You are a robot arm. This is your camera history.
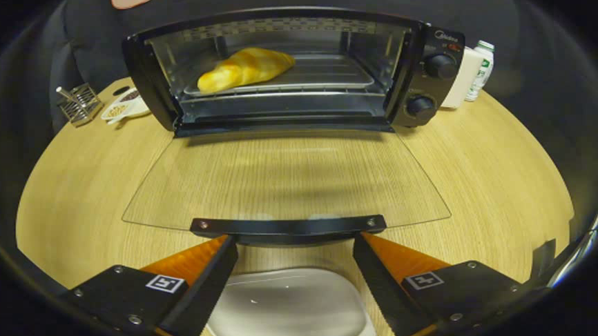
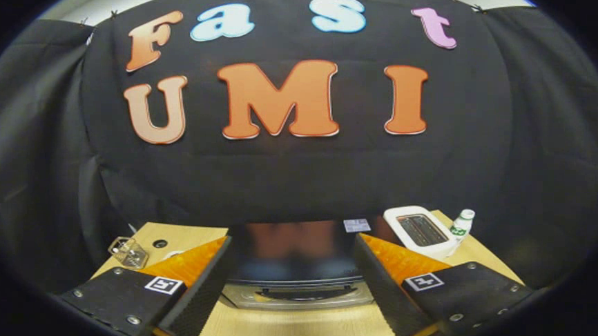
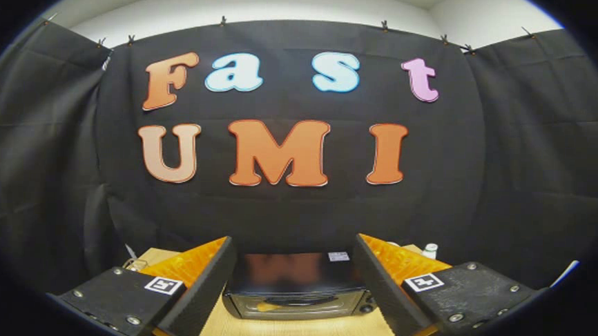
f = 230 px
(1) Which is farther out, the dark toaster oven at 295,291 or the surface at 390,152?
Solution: The surface at 390,152
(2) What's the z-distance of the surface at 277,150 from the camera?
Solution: 0.908 metres
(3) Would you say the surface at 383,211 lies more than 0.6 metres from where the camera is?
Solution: Yes
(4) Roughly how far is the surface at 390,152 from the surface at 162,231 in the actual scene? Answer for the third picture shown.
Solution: 1.178 metres
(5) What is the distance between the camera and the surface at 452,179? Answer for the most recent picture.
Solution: 0.947 metres
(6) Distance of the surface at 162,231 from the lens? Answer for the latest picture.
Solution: 0.958 metres
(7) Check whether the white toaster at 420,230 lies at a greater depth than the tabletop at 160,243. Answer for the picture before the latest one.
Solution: No
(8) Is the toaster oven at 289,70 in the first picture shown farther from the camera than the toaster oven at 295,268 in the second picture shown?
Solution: No
